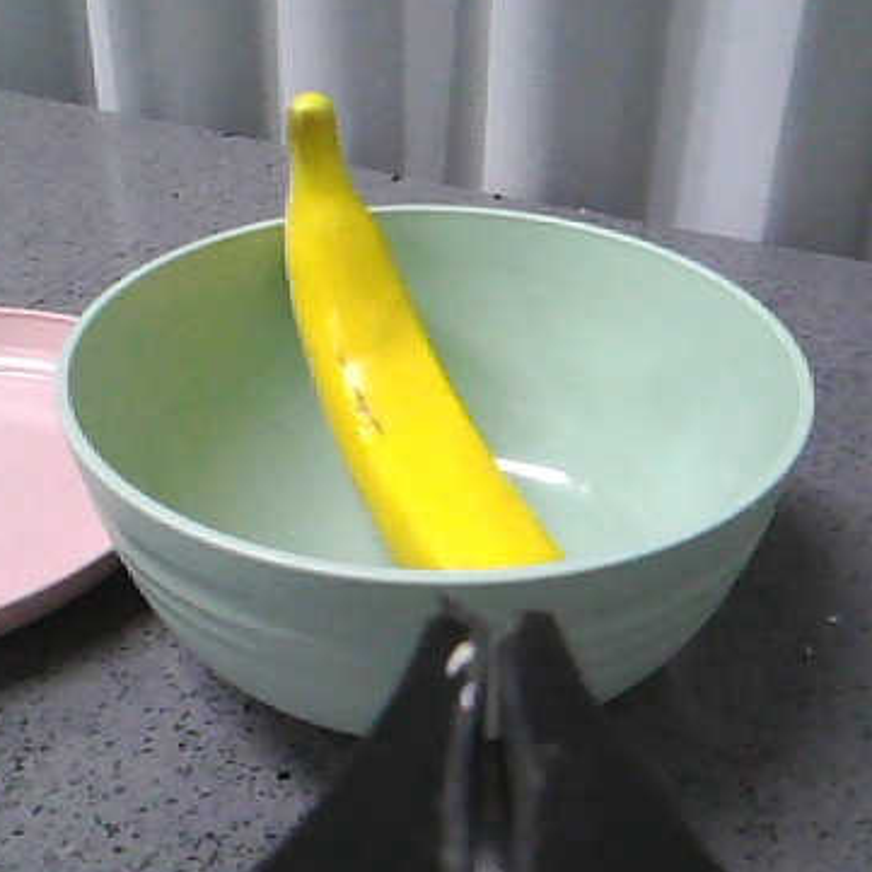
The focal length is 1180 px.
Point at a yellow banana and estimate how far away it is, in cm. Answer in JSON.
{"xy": [443, 503], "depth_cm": 31.8}
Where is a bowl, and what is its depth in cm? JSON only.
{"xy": [636, 390], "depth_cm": 38.8}
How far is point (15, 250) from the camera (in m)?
0.580
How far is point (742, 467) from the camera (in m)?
0.330
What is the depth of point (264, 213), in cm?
63.4
